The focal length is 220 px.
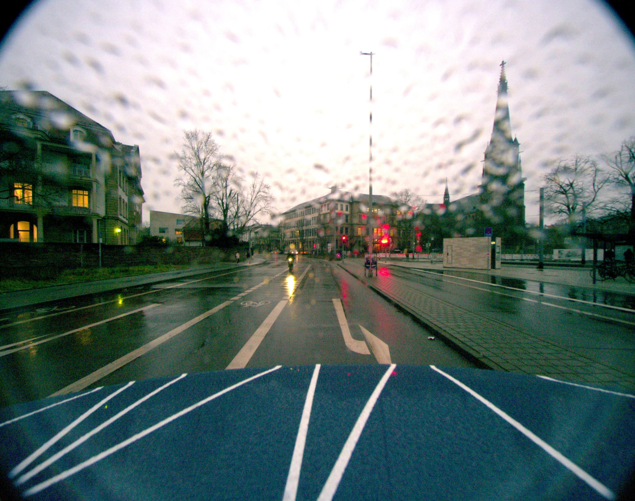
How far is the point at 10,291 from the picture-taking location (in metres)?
9.03

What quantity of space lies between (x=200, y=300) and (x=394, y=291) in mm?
7128

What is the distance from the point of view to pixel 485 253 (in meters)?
18.5

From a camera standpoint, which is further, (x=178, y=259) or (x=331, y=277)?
(x=178, y=259)

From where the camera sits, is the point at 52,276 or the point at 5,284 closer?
the point at 5,284

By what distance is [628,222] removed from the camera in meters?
35.7

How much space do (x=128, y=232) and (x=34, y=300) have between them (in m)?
40.2

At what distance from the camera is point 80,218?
29.4 metres

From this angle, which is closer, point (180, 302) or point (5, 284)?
point (180, 302)

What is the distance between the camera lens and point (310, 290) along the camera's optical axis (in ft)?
32.1

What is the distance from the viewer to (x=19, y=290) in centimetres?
931

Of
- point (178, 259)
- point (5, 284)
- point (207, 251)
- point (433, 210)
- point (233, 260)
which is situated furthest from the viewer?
point (433, 210)

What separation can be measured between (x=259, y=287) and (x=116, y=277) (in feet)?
31.7

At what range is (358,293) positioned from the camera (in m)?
8.81

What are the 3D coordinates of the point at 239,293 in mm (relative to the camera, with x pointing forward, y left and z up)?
(9254, 3285, -1701)

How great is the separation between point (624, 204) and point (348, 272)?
54679mm

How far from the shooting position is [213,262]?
31156 mm

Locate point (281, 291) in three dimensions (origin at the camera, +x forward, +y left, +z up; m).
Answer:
(9.47, 1.58, -1.66)

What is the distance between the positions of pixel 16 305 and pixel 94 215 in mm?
28521

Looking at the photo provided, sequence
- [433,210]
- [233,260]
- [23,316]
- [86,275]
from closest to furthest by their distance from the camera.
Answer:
[23,316]
[86,275]
[233,260]
[433,210]

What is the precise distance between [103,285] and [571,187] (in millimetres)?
68985

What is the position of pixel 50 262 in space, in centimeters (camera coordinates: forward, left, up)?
(1939, 2337, -85)

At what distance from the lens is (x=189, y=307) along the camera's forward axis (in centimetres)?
709
